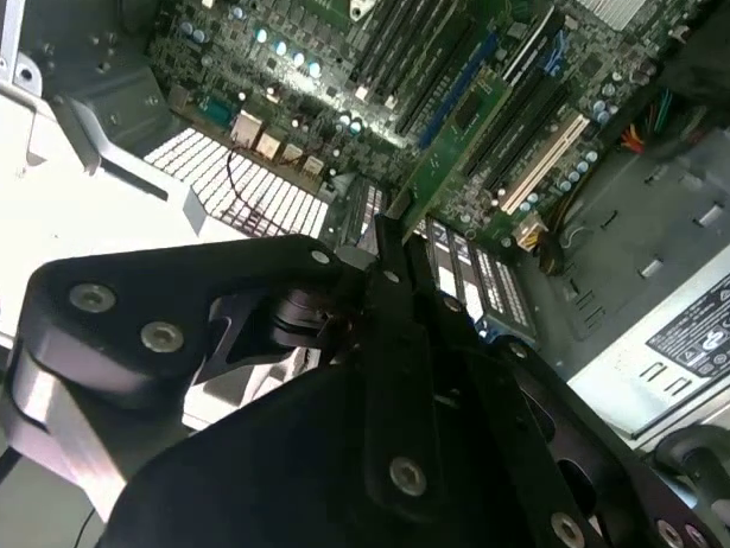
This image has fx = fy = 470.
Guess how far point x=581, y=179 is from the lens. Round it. About 36 centimeters.
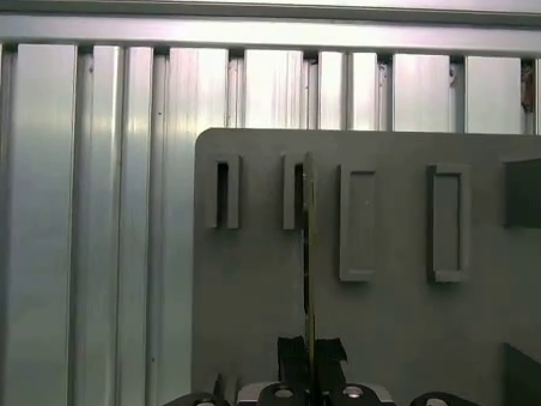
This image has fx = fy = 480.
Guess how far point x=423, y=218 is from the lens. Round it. About 24 centimeters.
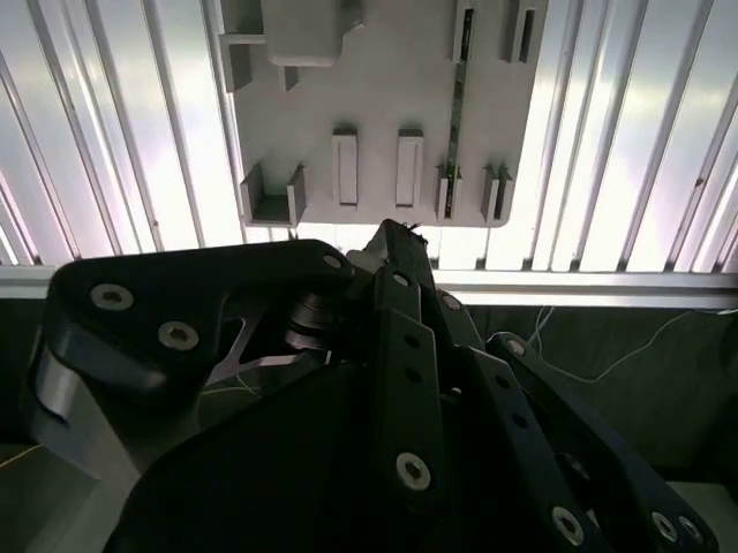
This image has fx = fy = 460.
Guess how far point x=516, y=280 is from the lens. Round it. About 40 centimeters.
